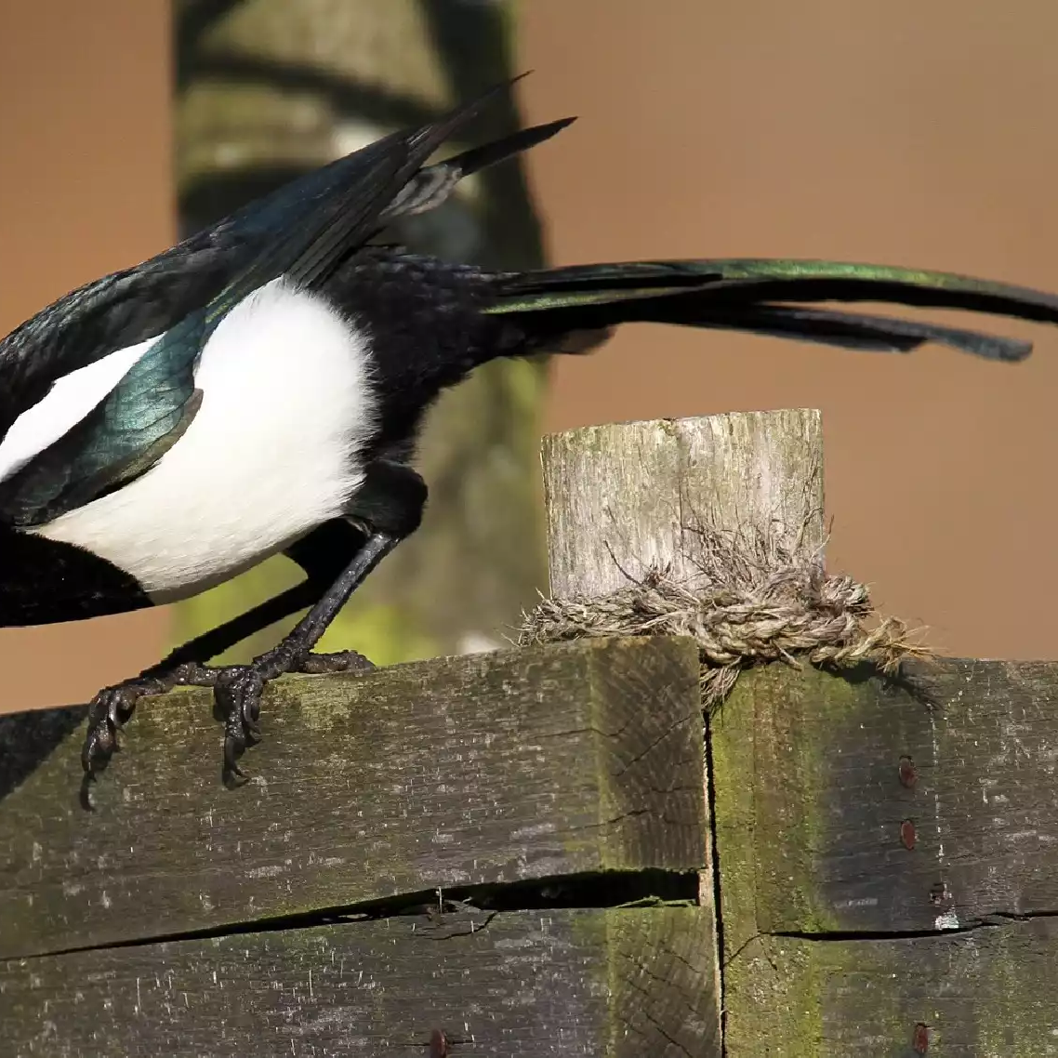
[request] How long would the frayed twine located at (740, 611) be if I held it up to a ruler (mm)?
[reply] 98mm.
